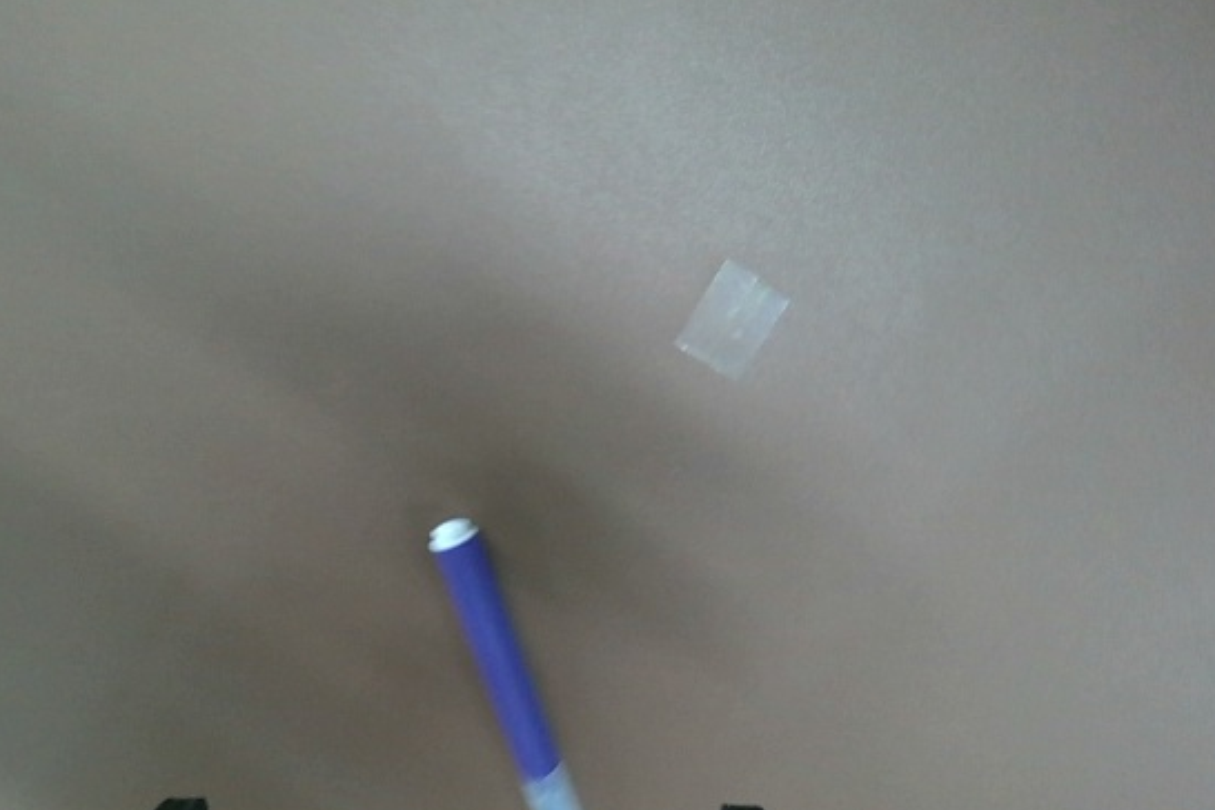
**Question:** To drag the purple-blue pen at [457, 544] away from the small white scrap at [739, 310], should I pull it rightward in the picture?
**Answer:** no

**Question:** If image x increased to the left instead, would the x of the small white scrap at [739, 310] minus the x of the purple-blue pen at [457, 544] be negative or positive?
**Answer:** negative

